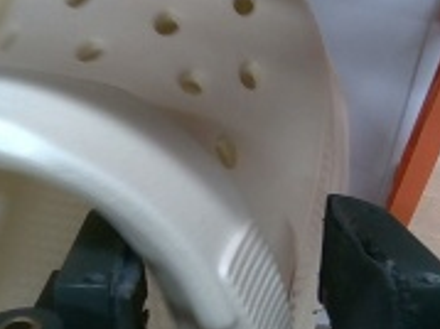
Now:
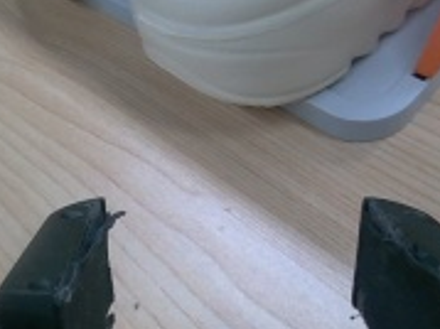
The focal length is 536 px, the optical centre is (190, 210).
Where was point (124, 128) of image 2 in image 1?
out of view
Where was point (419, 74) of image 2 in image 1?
hidden
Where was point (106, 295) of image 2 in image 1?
on the gripper
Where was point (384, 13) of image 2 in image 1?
hidden
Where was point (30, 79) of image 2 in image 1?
out of view
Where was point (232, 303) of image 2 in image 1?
out of view
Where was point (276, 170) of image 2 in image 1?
out of view
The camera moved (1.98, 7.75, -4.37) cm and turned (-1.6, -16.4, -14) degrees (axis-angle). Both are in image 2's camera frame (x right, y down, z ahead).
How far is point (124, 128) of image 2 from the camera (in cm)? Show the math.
Match in image 1: out of view, so can't triangulate
Depth ~ 22.8 cm
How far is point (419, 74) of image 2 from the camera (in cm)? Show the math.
Match in image 1: hidden, so can't triangulate
Depth ~ 19.4 cm
